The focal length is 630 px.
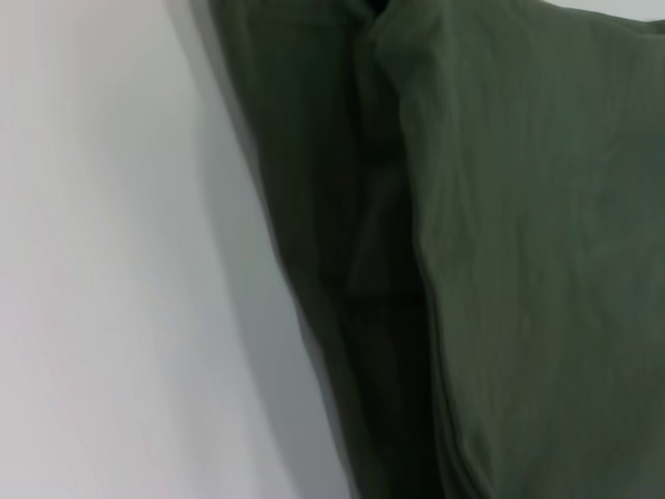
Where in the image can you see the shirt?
(499,260)

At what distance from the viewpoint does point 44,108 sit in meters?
0.194

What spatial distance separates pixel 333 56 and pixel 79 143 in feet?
0.345

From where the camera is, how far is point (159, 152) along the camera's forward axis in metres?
0.213

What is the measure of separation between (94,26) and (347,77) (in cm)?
9.5

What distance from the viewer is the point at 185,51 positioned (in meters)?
0.224

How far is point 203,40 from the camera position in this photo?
229 millimetres

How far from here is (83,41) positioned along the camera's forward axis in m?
0.204

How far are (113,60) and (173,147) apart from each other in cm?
3.3

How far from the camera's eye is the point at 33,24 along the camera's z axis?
0.196 m

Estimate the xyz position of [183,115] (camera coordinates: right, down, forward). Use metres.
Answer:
(-0.049, -0.048, 0.220)

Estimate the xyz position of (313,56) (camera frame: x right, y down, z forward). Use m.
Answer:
(-0.005, -0.078, 0.249)

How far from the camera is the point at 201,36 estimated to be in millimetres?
228

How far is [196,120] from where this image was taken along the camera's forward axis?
0.222m
